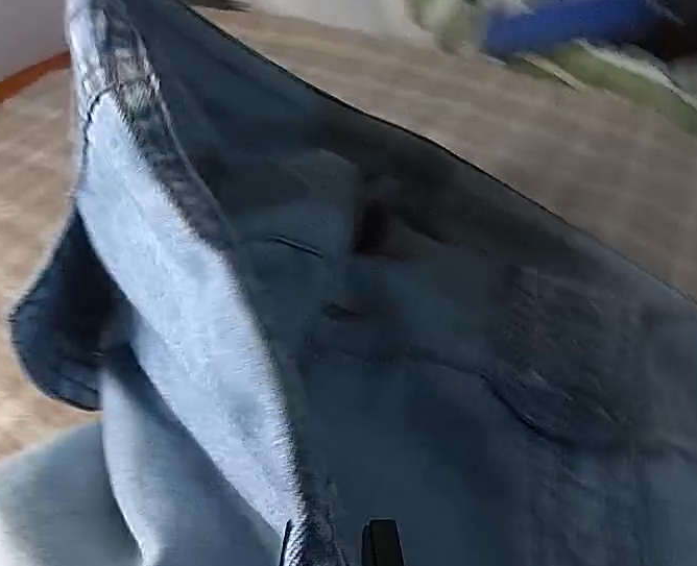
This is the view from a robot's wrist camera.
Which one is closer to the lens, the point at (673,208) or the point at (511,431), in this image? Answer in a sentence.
The point at (673,208) and the point at (511,431) differ in depth, and the closer of them is the point at (511,431).
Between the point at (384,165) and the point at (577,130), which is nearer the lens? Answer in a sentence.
Looking at the point at (577,130) and the point at (384,165), what sits nearer the lens is the point at (384,165).
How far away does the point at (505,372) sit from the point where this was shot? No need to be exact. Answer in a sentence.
In this image, the depth of the point at (505,372) is roughly 209 millimeters.
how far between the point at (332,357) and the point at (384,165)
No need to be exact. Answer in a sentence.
In the real scene, the point at (332,357) and the point at (384,165) are separated by 101 millimeters, point to point.
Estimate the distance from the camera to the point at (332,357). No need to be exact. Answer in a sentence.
As far as I can tell, the point at (332,357) is 208 millimeters from the camera.
